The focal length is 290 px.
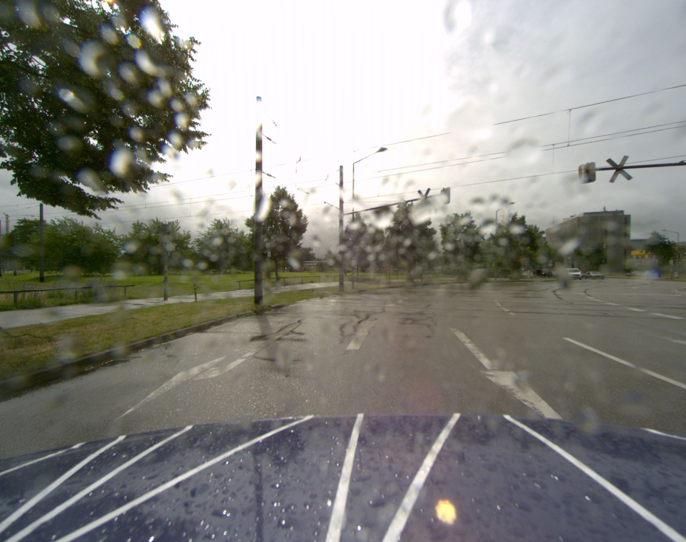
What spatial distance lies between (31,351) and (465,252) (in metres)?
36.2

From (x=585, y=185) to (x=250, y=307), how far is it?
16.6m

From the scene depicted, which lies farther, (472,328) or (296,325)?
(296,325)

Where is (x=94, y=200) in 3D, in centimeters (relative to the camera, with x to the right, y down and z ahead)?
(-577, -163, 709)

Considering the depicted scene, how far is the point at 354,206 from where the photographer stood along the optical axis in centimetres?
2150

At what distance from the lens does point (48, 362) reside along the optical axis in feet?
16.9

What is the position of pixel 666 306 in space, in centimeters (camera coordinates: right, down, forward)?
(1304, 143, 1062)

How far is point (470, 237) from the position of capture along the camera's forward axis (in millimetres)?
33863

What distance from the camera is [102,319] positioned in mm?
9838

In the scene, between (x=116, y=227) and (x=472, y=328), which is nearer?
(x=472, y=328)

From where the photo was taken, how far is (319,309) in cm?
1219

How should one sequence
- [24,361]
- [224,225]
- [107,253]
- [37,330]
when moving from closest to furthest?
[24,361], [37,330], [107,253], [224,225]

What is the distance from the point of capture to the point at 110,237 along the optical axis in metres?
44.7

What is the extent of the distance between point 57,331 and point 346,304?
31.2 ft

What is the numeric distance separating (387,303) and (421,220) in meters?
18.1

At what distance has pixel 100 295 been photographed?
48.1 ft

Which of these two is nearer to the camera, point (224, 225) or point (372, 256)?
point (372, 256)

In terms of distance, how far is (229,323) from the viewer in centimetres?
901

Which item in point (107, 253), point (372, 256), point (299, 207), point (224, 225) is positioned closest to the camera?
point (299, 207)

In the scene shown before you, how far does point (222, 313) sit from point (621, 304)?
1638 centimetres

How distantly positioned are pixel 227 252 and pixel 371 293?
36757 millimetres

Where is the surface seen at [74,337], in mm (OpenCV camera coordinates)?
(-6413, 1605, 7327)

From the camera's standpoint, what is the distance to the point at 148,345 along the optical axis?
249 inches
